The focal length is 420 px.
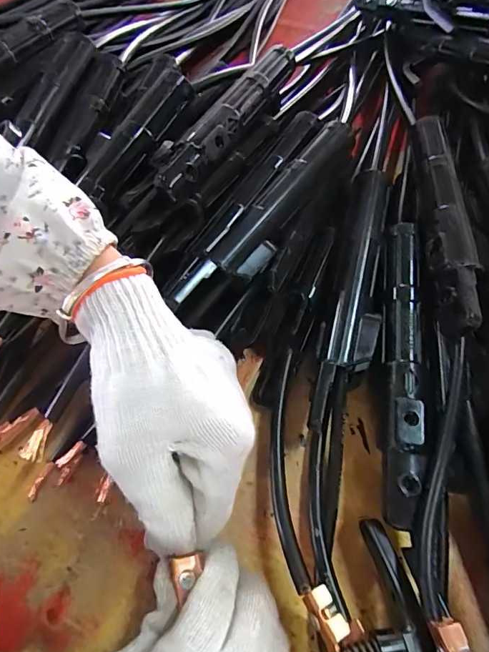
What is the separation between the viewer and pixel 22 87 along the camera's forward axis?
317 mm

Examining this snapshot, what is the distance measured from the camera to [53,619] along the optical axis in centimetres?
24.7

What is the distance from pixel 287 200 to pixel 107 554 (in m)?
0.255

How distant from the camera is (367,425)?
0.989ft

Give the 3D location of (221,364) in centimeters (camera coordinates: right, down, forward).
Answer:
(-1.3, 2.0, 22.4)

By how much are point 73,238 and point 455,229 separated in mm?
233

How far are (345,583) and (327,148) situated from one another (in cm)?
28.4

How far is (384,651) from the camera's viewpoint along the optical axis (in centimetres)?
20.9

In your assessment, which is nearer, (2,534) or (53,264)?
(53,264)

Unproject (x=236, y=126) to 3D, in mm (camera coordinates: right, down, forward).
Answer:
(-7, -146, 291)

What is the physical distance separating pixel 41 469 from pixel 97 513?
0.161ft

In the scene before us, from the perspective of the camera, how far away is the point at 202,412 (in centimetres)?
19.2

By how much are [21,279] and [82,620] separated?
0.656 ft

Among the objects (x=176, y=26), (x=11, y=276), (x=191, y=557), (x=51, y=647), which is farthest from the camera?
(x=176, y=26)

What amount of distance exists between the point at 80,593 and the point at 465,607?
0.222 metres

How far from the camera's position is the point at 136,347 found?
0.188 meters

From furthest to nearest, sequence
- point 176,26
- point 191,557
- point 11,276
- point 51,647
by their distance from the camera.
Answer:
point 176,26 > point 51,647 > point 191,557 > point 11,276

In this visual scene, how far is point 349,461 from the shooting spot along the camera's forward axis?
29.0 centimetres

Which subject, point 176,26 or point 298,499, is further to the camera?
point 176,26

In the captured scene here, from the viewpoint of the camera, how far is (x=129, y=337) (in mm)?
189

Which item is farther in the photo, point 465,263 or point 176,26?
point 176,26

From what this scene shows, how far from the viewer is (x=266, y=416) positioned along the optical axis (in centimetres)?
29.5

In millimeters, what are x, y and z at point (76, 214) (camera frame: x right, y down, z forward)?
(-86, -57, 202)
